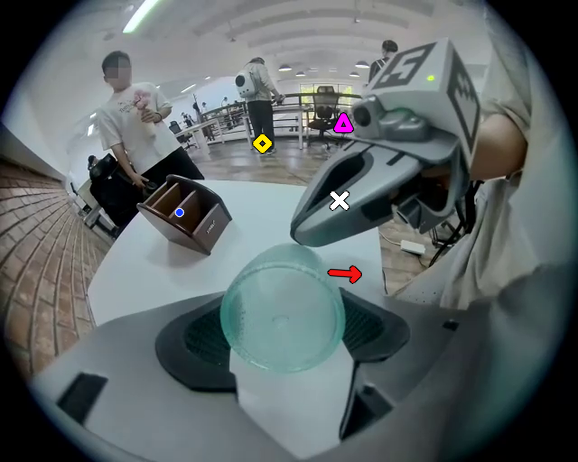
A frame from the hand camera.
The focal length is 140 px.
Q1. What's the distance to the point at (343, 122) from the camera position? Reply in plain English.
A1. 188.1 cm or so.

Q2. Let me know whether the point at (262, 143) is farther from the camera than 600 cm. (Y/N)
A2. N

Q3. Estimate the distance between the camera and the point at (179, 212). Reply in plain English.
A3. It's roughly 20.6 cm from the lens.

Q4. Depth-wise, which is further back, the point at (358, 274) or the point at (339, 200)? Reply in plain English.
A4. The point at (358, 274) is more distant.

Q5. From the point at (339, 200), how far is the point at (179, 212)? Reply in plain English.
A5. Close to 25.6 cm.

